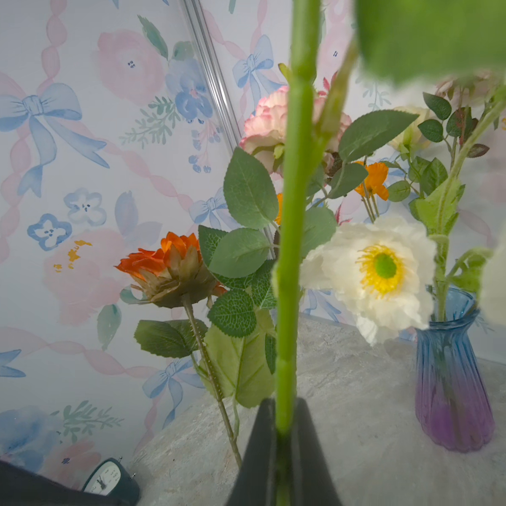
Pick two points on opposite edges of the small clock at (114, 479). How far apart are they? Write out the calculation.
True size ≈ 8.9 cm
Edges: (92, 473), (138, 486)
Apparent size = √((138 - 92)² + (486 - 473)²) = 48 px
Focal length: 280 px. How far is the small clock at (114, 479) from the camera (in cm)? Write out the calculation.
Depth = focal length · true size / apparent size = 280 · 8.9 / 48 = 51.9 cm
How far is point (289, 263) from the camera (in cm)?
6.8
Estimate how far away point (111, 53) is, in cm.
59.0
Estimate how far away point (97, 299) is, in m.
0.585
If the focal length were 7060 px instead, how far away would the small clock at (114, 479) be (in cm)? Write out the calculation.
Depth = focal length · true size / apparent size = 7060 · 8.9 / 48 = 1309.0 cm
